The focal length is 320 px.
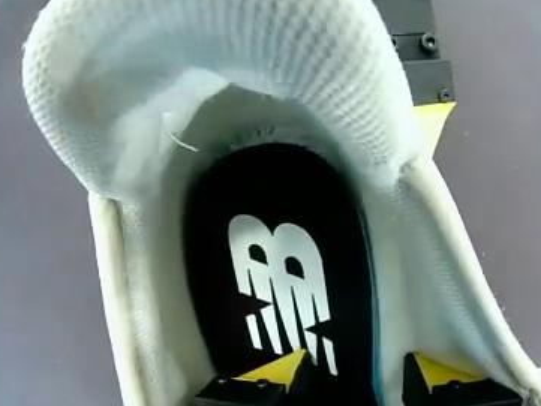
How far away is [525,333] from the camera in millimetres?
116

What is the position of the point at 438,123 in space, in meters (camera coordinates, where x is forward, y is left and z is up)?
(0.079, -0.046, 0.024)

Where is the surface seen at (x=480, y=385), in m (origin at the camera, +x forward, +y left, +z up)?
(0.060, -0.054, -0.050)

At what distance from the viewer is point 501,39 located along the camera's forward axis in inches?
5.23

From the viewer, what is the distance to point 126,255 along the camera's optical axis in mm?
80

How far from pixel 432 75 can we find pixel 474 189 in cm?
8.1

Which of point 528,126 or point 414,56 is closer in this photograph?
point 414,56

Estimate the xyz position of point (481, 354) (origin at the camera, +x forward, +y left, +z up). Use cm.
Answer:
(6.4, -5.6, -4.2)

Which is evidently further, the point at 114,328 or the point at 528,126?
the point at 528,126

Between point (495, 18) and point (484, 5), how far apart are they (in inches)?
0.46

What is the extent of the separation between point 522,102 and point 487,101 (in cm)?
2.5

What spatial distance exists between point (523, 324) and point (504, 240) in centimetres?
5.0

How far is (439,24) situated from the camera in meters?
0.138

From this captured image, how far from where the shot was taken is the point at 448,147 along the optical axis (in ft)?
0.429

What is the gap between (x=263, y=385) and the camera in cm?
8.1

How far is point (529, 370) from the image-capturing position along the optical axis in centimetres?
5.2

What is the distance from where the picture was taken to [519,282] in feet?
0.392

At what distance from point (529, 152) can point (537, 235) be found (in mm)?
47

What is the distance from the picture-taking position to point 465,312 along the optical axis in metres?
0.068

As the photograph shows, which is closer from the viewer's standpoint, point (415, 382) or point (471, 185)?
point (415, 382)

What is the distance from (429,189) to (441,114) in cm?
2.6
